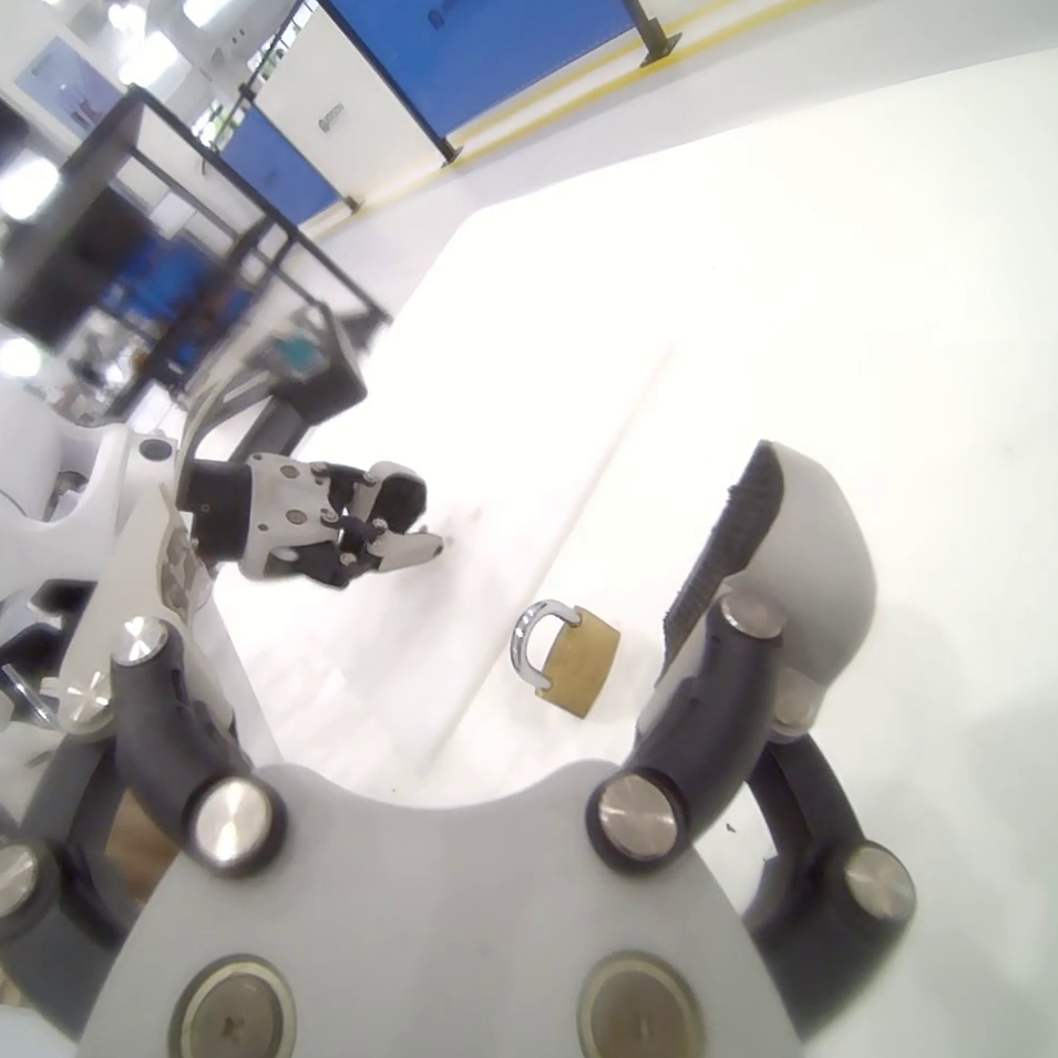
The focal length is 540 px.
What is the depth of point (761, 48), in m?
1.548
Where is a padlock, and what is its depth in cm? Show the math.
Location: (568, 655)
Edge pixels: (538, 696), (583, 609)
Apparent span = √((583 - 538)² + (696 - 609)²) = 98 px
Real span ≈ 4.4 cm
Depth = focal length · real span / apparent span = 540 · 4.4 / 98 = 24.2 cm
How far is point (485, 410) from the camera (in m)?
0.439
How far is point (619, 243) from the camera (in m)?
0.433
